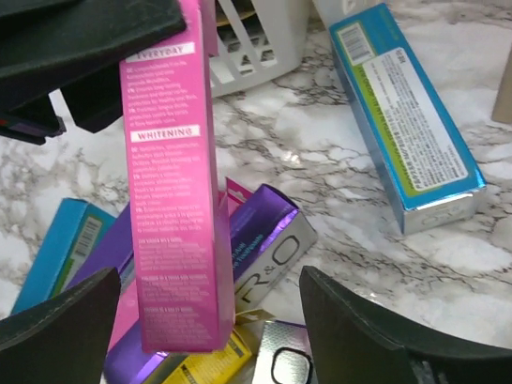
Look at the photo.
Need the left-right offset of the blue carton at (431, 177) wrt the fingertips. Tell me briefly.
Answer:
Close to 137mm to the right.
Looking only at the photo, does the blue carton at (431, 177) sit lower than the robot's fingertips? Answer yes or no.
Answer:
No.
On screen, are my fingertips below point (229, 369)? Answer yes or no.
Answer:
No.
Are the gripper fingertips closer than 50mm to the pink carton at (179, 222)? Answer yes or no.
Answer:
yes
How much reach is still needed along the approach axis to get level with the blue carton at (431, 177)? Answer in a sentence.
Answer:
It's 88mm.
